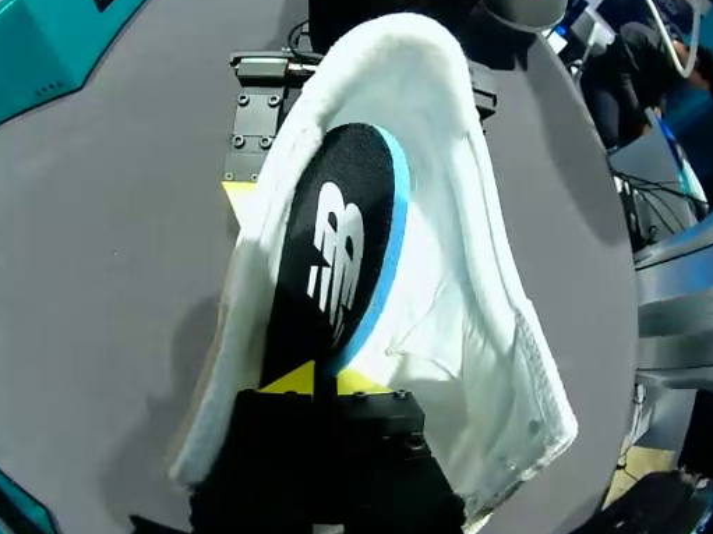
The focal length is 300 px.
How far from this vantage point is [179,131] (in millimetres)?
163

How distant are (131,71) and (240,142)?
0.659 ft

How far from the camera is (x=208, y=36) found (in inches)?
7.20

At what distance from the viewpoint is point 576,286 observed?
204mm

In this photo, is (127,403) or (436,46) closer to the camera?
(436,46)

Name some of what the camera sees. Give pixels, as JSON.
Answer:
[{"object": "insole", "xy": [336, 250]}]

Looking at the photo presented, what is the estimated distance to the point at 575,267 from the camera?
0.207 metres

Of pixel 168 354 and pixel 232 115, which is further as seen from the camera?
pixel 232 115

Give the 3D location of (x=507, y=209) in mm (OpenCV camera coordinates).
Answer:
(114, -42, 200)

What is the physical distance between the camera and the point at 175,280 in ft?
0.484

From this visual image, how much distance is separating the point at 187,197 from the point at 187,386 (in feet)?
0.374

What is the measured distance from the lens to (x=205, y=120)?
168 mm

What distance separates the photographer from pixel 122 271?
0.461 ft

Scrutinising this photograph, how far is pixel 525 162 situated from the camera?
8.48 inches

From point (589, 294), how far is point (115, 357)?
14.48 inches

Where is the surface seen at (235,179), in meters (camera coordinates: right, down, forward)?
(-0.051, -0.037, 0.113)

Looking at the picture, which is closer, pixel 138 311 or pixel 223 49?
pixel 138 311

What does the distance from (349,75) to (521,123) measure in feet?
0.781
